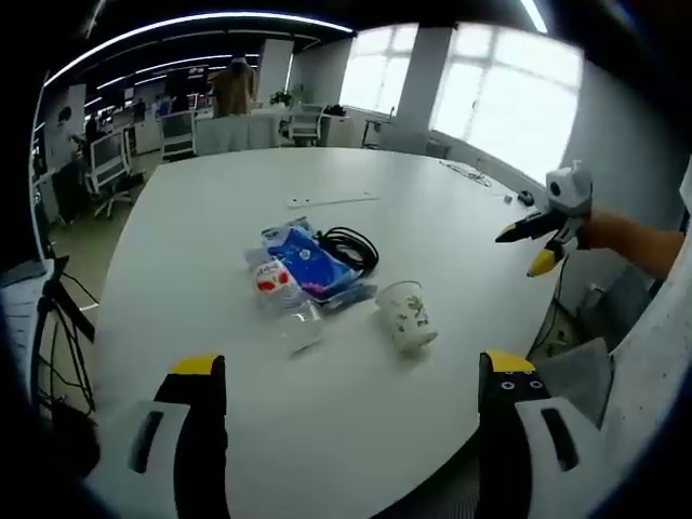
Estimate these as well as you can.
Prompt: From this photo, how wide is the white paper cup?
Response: 51 mm

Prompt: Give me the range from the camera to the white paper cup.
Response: 289 mm

